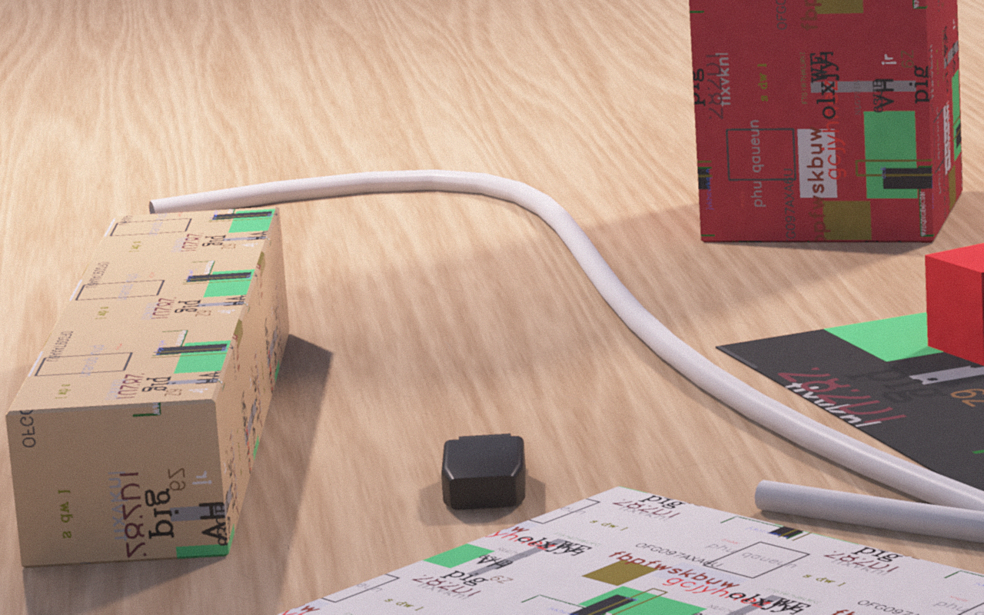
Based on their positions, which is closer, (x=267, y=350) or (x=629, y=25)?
(x=267, y=350)

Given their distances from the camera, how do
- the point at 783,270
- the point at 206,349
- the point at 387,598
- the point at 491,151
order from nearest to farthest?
the point at 387,598
the point at 206,349
the point at 783,270
the point at 491,151

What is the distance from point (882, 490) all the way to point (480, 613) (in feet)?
0.419

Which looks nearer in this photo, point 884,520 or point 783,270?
point 884,520

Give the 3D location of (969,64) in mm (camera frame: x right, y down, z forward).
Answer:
(180, -92, 1218)

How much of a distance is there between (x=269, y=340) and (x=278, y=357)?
23mm

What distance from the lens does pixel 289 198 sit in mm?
1064

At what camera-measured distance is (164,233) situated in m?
0.868

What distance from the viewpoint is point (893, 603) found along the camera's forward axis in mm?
635

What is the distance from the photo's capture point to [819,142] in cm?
95.4

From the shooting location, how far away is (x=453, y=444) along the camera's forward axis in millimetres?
756

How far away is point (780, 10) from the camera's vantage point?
3.106 ft

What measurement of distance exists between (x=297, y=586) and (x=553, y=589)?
0.067 meters

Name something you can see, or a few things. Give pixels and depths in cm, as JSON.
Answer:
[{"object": "box", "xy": [151, 392], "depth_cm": 71.7}]

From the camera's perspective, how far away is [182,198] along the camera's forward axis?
1051 mm

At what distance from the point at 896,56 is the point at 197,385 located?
0.302m

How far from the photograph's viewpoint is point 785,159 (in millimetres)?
958

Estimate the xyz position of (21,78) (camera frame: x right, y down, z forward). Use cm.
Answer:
(-19.3, -9.4, 132.5)
